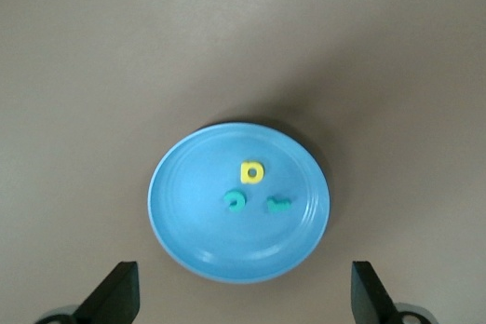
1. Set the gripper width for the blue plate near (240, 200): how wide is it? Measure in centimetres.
19.7 centimetres
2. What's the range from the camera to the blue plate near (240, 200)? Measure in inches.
15.9 inches
